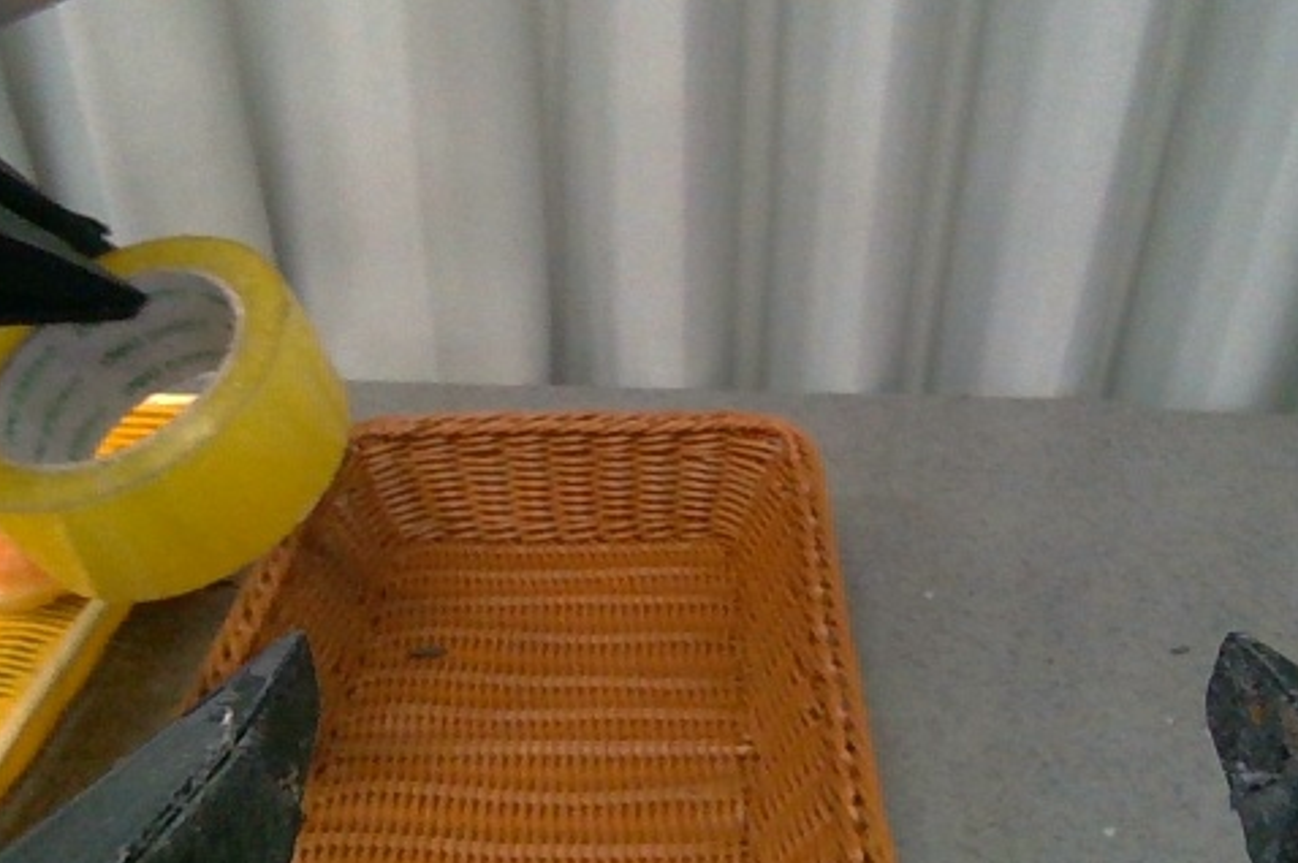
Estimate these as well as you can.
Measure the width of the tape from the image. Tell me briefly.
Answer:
The tape is roughly 0.103 m across.
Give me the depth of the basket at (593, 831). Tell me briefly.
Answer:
The basket at (593, 831) is at a depth of 0.401 m.
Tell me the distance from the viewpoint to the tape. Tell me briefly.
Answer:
From where the picture was taken, the tape is about 0.300 m away.
